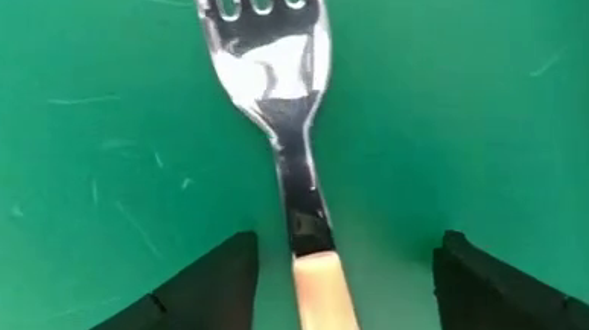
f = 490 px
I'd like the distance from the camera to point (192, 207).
approx. 0.098 m
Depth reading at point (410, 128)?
approx. 0.097 m
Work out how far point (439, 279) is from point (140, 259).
approx. 0.060 m
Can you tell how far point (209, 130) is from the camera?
approx. 0.094 m
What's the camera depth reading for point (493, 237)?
approx. 0.105 m
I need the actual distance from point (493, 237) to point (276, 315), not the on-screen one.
approx. 0.050 m
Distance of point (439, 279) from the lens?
approx. 0.097 m
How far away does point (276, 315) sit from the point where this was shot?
approx. 0.104 m
